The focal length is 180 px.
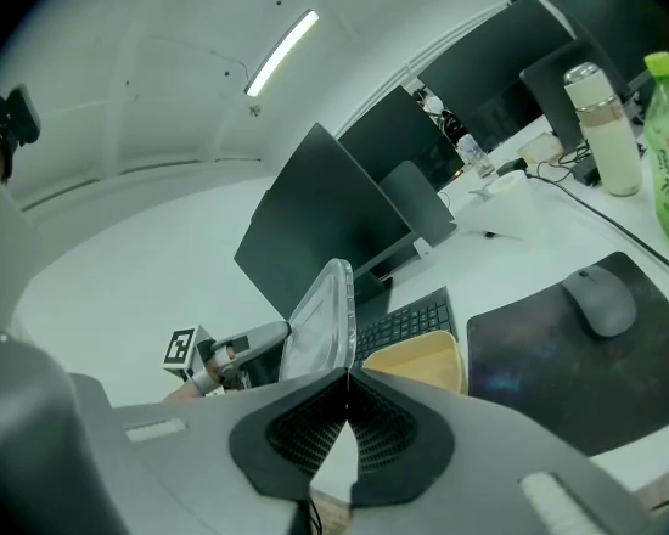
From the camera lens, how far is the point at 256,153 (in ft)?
9.965

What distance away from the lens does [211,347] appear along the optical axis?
0.670 feet

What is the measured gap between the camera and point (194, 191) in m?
1.934

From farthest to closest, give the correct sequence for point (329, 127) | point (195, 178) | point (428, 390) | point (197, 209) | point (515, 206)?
point (329, 127) > point (195, 178) > point (197, 209) > point (515, 206) > point (428, 390)

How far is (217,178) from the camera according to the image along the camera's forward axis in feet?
7.505

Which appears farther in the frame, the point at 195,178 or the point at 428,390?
the point at 195,178

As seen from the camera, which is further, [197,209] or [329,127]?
[329,127]

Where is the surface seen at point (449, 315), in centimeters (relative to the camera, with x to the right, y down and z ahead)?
(18.3, 7.6, 25.5)

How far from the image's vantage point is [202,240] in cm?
168.5

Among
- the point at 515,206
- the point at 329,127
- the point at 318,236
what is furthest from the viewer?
the point at 329,127

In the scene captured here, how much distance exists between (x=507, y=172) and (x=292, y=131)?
3281 millimetres

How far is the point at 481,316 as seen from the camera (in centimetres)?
21.6

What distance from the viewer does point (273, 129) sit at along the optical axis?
274.3 cm

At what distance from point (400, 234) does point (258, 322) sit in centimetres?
157.2

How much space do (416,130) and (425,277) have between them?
0.477 metres

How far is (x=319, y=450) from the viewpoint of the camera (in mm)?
71

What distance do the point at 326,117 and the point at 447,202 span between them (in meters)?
2.714

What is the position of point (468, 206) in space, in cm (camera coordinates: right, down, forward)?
(42.3, -20.5, 48.8)

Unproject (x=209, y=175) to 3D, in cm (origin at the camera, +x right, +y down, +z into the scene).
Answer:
(-175.4, -129.3, 223.2)

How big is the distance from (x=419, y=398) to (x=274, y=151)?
3.769m

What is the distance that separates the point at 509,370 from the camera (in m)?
0.133

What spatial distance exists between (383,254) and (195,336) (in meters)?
0.361

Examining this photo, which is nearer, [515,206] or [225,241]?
[515,206]
